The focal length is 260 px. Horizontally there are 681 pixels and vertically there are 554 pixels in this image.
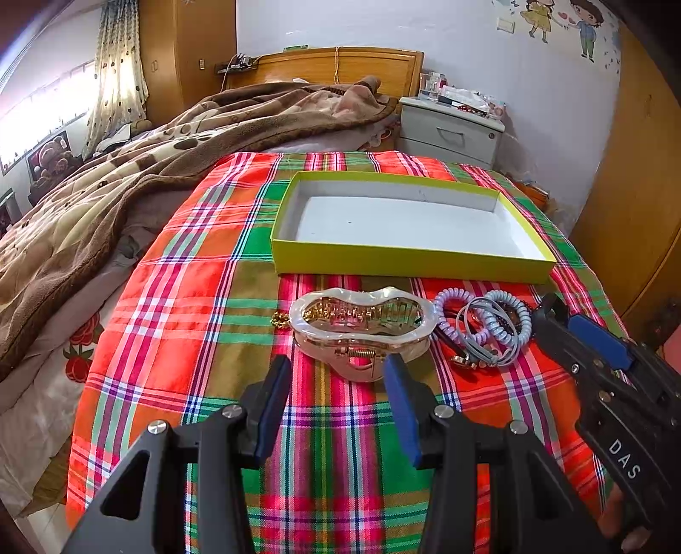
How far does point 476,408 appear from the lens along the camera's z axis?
0.139m

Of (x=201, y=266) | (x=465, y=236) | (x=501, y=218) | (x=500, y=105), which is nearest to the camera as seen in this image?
(x=201, y=266)

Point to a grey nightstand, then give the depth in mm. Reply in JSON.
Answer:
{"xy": [451, 132], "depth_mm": 760}

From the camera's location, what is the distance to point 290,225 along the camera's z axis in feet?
0.848

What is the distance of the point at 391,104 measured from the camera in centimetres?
80.9

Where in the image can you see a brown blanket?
(107,192)

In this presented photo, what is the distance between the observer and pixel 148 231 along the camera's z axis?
0.385m

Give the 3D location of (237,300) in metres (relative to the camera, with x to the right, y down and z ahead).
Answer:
(-0.079, 0.006, 0.198)

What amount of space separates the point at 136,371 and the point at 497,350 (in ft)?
0.892

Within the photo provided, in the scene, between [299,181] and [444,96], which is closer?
[299,181]

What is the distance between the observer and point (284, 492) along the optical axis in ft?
0.357

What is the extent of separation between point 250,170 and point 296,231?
19.5 cm

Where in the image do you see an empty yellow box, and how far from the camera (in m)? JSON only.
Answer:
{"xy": [409, 260], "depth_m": 0.207}

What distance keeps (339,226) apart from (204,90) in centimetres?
199.4

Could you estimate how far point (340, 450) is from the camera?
0.418 ft

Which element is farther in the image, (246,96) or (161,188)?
(246,96)

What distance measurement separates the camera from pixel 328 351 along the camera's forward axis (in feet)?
0.491

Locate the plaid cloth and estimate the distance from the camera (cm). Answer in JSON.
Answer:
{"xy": [192, 298], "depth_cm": 19.6}

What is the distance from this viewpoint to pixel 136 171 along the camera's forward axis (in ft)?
1.830

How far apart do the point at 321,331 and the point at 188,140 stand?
2.777 feet

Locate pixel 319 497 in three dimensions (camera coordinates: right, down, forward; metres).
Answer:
(-0.009, 0.108, 0.108)
